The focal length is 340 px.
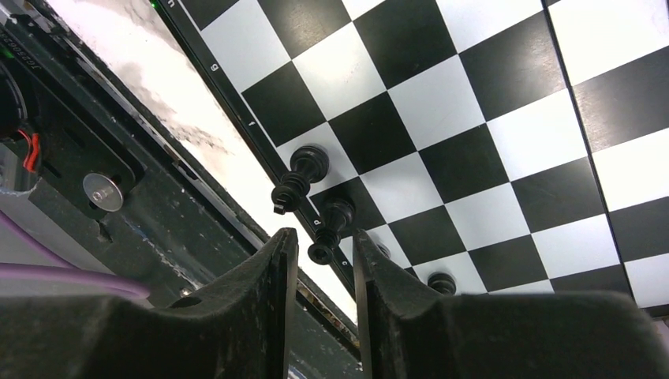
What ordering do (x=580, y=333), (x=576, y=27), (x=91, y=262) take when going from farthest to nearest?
(x=91, y=262) > (x=576, y=27) > (x=580, y=333)

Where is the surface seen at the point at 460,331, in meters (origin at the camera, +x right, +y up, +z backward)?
(0.012, -0.013, -0.033)

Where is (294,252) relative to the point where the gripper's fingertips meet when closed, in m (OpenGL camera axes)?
(-0.012, -0.006, 0.008)

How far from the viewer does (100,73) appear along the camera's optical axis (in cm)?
20.3

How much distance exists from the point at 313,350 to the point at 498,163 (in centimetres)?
21.0

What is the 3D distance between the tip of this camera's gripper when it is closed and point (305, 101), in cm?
6.2

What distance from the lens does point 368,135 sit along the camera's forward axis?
0.16m

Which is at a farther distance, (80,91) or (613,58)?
(80,91)

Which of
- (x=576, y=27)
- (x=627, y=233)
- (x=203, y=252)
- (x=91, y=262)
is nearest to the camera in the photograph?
(x=576, y=27)

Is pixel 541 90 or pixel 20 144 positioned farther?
pixel 20 144

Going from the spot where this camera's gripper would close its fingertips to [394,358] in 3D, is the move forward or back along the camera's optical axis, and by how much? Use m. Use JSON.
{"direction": "back", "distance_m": 0.093}

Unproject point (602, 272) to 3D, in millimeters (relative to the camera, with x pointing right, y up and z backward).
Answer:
(132, -40, -168)

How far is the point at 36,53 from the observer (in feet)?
0.66

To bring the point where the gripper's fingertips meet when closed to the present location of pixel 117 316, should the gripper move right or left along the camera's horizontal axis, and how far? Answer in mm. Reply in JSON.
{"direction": "left", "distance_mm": 18}

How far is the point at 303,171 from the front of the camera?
16.2 cm

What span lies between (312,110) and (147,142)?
127mm

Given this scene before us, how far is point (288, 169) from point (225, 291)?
107 mm

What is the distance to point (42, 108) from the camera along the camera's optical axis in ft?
0.69

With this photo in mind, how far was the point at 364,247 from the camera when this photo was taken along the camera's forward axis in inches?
4.55

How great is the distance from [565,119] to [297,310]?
0.21 metres

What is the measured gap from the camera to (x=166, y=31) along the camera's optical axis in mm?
176

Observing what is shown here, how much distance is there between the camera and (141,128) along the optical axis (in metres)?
0.22

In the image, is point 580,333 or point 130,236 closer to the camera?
point 580,333

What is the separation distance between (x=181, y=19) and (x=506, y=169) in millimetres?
162

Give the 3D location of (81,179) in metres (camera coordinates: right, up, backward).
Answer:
(-0.176, 0.008, -0.234)

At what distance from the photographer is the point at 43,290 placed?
325mm

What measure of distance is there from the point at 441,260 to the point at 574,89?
10.2 centimetres
